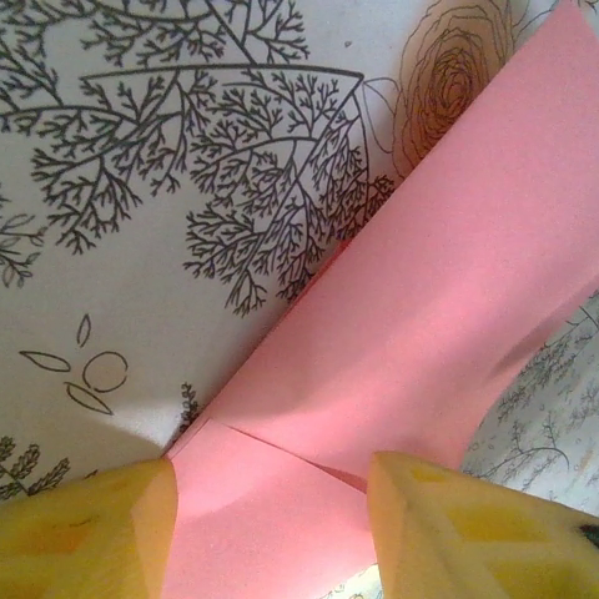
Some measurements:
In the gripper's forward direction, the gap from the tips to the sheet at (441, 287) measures 3 centimetres.
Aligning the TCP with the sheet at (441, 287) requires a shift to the right.
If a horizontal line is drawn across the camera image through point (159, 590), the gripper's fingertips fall above it.
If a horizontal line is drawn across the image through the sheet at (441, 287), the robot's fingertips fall below it.
